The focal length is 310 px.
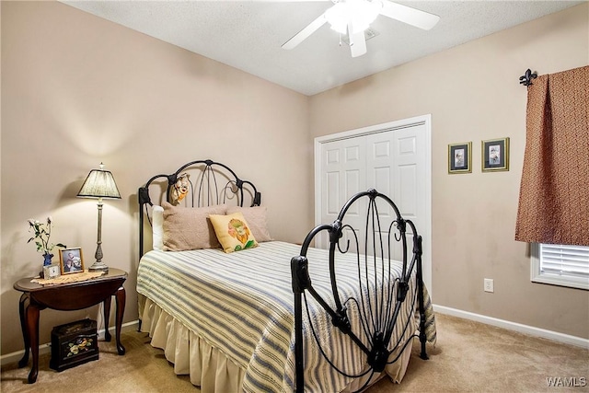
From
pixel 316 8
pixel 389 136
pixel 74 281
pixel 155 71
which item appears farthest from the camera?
pixel 389 136

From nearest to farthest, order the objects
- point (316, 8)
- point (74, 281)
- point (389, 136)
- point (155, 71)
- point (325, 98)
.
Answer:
point (74, 281)
point (316, 8)
point (155, 71)
point (389, 136)
point (325, 98)

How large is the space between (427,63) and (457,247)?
190 cm

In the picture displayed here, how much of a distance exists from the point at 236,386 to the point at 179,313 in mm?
638

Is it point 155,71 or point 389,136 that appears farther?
point 389,136

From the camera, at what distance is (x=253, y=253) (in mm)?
2506

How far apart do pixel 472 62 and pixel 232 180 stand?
2684 mm

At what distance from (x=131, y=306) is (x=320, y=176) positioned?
270 centimetres

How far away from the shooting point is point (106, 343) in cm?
237

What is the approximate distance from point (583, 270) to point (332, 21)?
8.67 feet

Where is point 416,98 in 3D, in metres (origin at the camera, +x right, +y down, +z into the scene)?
(1.30, -1.05, 3.26)

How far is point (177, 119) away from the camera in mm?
2986

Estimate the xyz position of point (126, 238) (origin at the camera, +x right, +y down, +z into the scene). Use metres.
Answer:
(-1.46, 0.37, 2.65)

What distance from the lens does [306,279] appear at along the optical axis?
1.26 m

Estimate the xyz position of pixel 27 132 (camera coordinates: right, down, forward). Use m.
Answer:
(-1.90, -0.46, 2.17)

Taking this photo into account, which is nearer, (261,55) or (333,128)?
(261,55)

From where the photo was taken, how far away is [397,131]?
3.44m

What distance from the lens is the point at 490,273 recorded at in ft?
9.12

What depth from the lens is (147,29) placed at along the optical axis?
107 inches

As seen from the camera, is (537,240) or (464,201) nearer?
(537,240)

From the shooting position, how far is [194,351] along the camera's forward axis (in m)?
1.80

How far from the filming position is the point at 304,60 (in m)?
3.29

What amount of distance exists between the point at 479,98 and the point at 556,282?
1685mm
